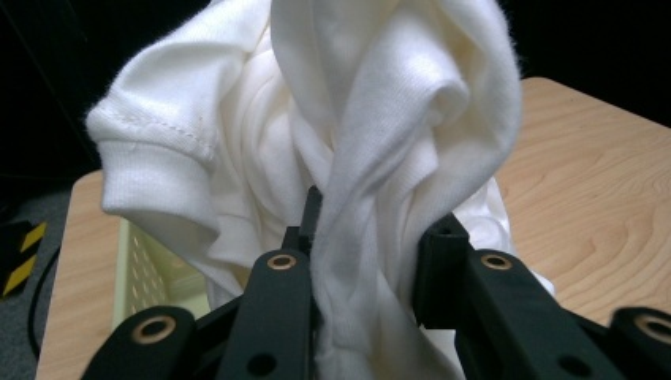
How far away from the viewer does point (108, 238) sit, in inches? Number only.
12.8
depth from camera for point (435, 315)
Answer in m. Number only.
0.080
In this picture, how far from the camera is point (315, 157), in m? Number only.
0.101
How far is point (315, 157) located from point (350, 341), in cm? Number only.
5.1
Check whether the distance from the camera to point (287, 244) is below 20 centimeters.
Yep
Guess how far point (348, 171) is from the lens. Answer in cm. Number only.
7.1
